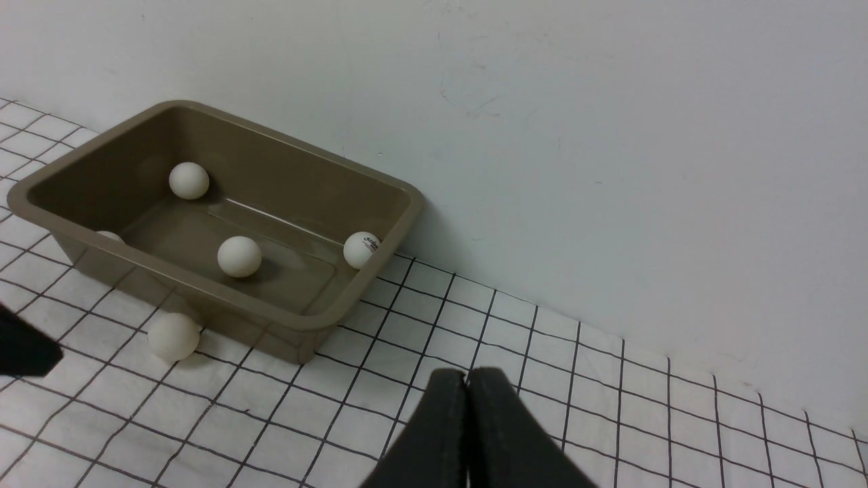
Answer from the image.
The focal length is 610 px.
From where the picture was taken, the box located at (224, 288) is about 48 centimetres away.
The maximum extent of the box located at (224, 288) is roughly 30 centimetres.
